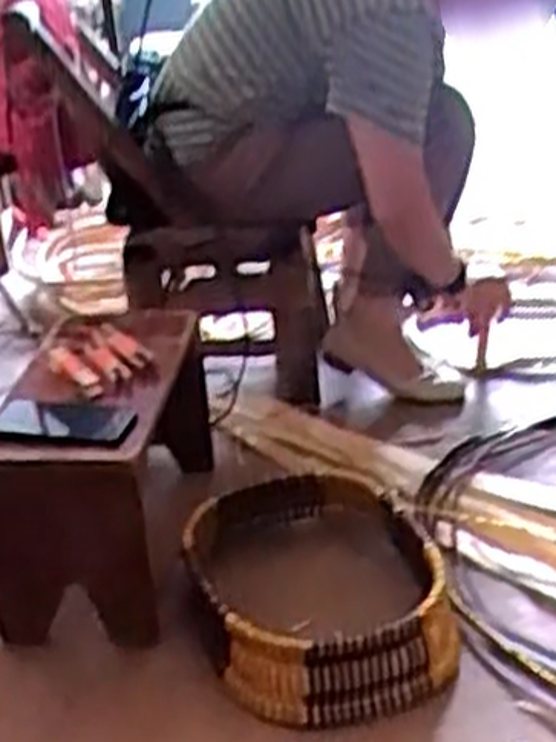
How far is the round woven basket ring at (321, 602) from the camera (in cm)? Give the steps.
Opposite edges: (196, 604), (451, 604)
True span ≈ 29.8 cm
Span in pixels = 451 - 196 = 255 px
Focal length ≈ 1200 px
Depth = focal length × true span / span in pixels = 1200 × 29.8 / 255 = 140.2 cm
